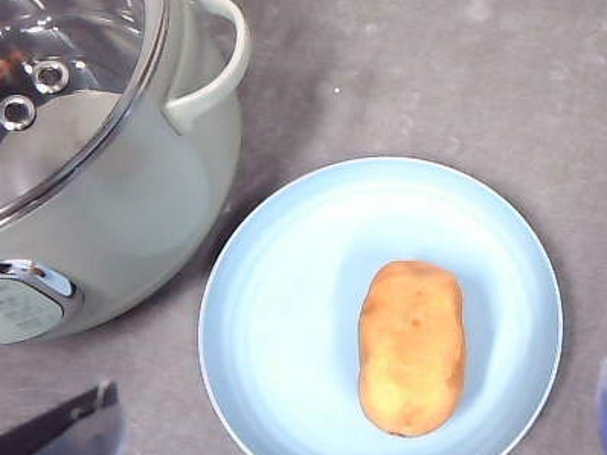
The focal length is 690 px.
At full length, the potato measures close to 89 millimetres.
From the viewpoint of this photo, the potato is 336 millimetres away.
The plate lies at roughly 401 millimetres from the camera.
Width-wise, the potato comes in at 53 millimetres.
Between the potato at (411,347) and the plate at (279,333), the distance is 97 millimetres.
